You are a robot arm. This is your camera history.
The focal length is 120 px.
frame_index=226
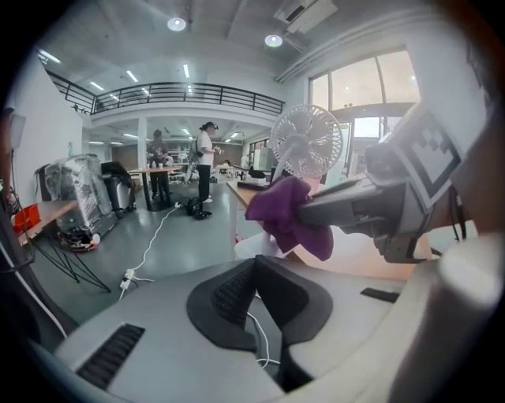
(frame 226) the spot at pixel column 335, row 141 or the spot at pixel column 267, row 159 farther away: spot at pixel column 267, row 159
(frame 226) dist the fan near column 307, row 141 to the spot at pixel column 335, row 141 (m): 0.05
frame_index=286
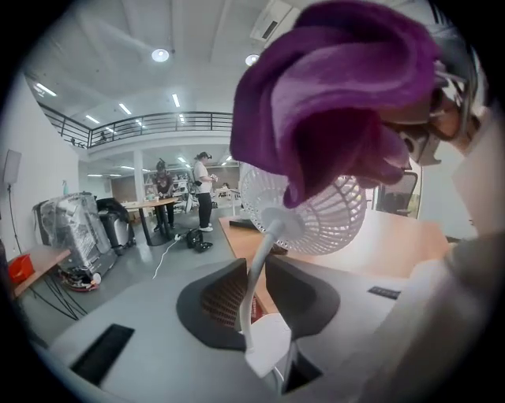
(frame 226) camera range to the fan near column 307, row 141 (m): 0.19
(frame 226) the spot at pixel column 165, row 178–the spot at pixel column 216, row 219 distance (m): 1.23
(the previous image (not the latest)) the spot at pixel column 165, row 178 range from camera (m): 1.84
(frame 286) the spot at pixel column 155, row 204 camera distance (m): 1.53
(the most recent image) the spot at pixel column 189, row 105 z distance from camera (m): 3.34
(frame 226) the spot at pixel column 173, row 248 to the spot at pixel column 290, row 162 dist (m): 1.39
